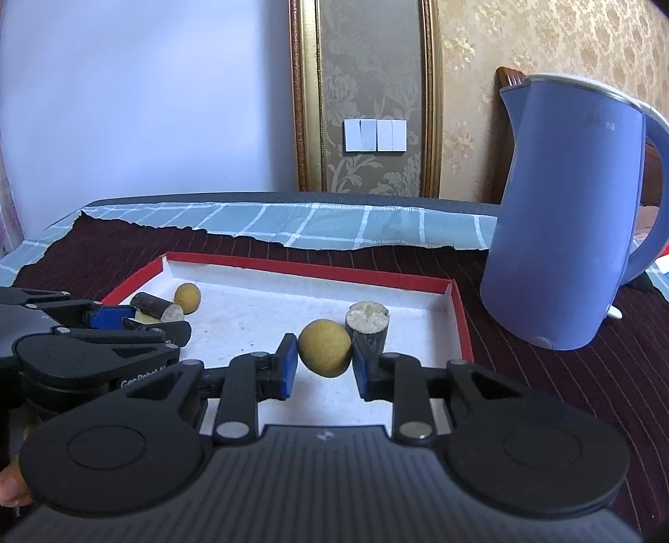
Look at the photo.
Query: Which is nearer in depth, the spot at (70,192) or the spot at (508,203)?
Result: The spot at (508,203).
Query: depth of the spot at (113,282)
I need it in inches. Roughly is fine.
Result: About 14 in.
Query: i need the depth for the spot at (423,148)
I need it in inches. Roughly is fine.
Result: About 32 in.
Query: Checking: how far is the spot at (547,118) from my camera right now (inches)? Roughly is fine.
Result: About 7 in.
